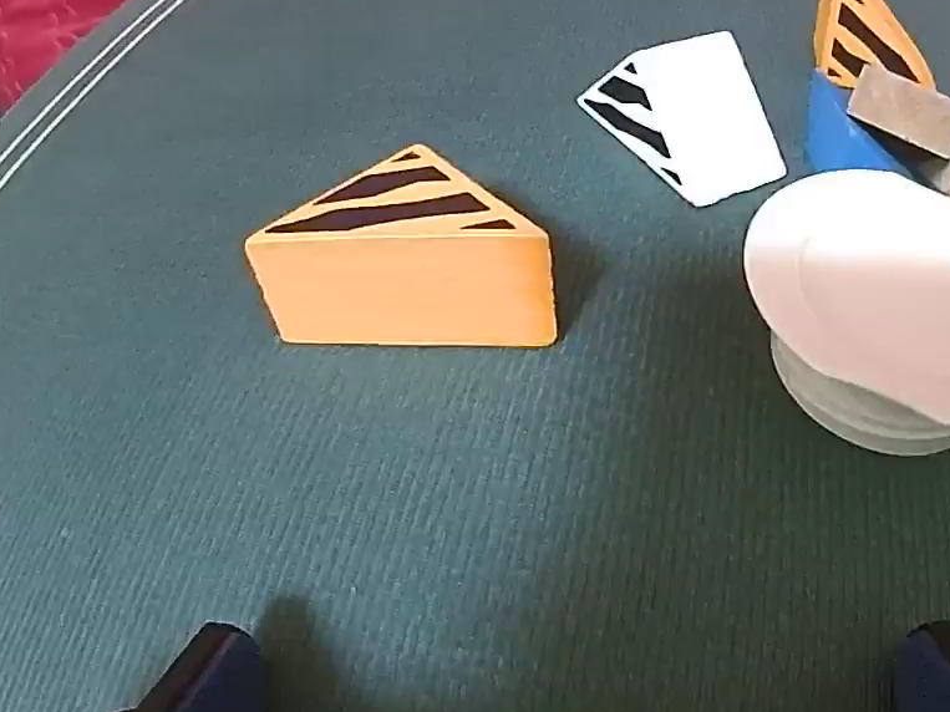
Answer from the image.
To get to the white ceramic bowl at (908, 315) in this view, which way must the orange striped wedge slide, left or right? Right.
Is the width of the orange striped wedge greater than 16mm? Yes.
